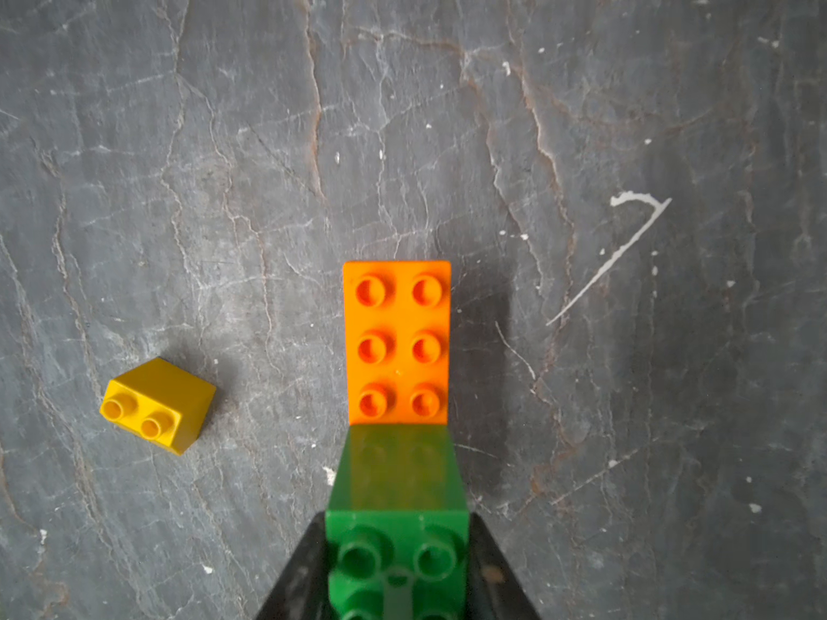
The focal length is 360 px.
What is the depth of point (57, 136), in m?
0.151
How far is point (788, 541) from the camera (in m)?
0.188
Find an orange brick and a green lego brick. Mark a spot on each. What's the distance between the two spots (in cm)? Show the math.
Orange brick: pixel (396, 294), depth ≈ 10.7 cm
Green lego brick: pixel (396, 514), depth ≈ 7.8 cm
Difference across the image ≈ 4.6 cm
Depth difference = 10.7 - 7.8 = 2.9 cm
Total distance = √(difference across the image² + depth difference²) = √(4.6² + 2.9²) = 5.4 cm
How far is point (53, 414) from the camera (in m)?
0.179
